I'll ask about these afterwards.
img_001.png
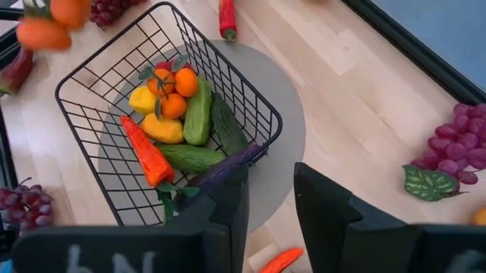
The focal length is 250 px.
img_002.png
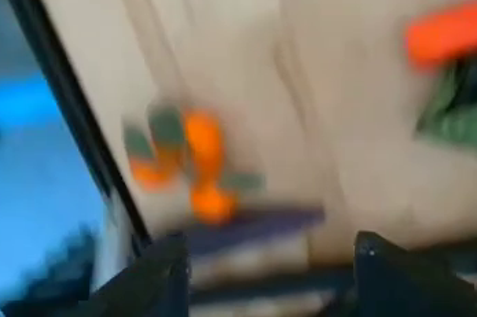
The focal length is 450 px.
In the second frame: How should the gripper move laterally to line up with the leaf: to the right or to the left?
left
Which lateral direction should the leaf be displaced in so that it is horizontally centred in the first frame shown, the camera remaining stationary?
left
